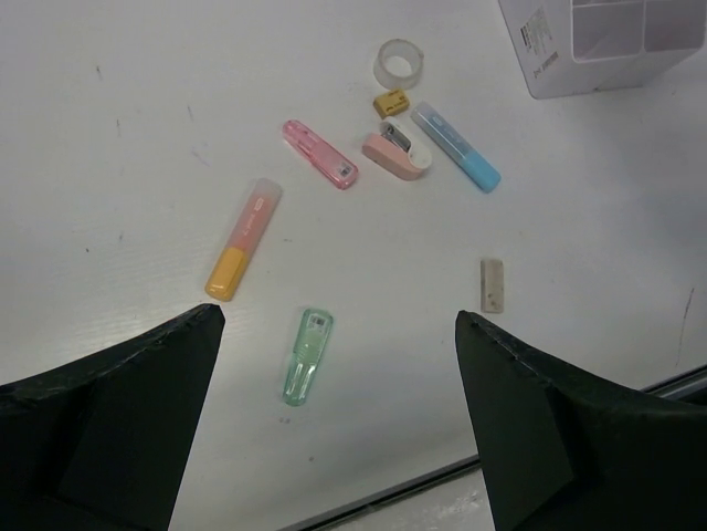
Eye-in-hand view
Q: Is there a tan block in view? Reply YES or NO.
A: YES
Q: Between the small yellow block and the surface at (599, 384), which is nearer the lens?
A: the surface at (599, 384)
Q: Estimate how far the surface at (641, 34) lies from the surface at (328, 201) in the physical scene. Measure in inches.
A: 15.0in
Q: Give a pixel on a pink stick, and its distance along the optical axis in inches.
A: (320, 154), 16.4in
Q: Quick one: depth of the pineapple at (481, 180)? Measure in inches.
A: not in this picture
